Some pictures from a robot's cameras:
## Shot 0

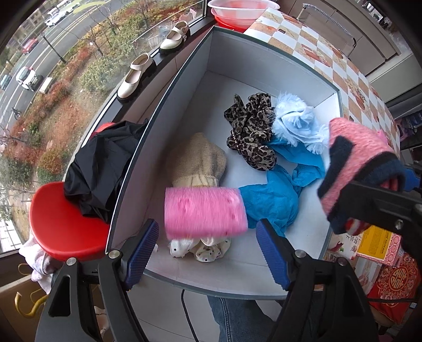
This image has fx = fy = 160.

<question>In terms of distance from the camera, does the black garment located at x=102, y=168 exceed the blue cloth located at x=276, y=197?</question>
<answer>Yes.</answer>
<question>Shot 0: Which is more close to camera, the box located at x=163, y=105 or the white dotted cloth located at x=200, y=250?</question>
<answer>The nearer one is the box.</answer>
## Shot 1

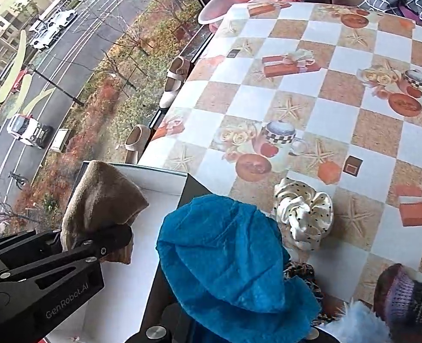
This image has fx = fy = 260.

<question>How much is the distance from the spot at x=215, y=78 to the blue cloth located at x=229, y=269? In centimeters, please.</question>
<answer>I'd say 43.8 cm.</answer>
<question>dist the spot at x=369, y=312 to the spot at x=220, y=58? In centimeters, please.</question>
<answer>Close to 47.9 cm.</answer>
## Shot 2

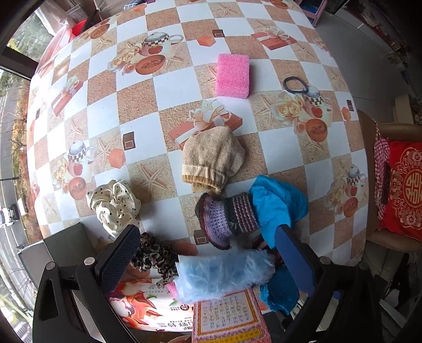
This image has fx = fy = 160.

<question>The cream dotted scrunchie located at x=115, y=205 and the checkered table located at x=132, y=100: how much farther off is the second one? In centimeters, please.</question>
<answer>It's 3.2 cm farther away.</answer>
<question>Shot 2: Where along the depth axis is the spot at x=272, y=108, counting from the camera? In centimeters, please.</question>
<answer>Looks like 21.6 cm.</answer>
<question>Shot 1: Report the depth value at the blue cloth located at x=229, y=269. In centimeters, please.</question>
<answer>Looks like 7.8 cm.</answer>
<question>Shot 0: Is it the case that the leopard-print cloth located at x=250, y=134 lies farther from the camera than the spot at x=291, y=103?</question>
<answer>Yes.</answer>
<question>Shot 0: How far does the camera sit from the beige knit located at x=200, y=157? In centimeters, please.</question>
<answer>Approximately 18.5 cm.</answer>
